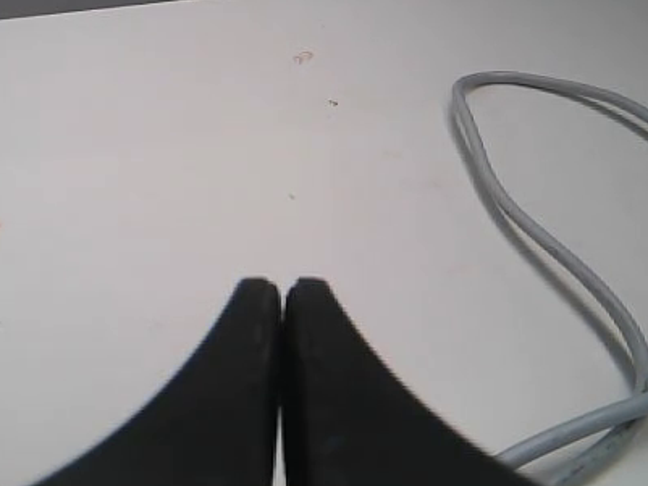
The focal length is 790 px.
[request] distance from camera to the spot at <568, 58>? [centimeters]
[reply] Close to 53.2cm.
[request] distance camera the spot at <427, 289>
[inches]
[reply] Approximately 14.9in.
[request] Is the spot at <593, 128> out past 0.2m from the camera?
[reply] yes
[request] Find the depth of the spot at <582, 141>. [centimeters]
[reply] Depth: 46.1cm.
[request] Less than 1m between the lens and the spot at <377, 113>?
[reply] yes
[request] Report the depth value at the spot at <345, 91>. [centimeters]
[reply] Somewhere near 51.7cm.
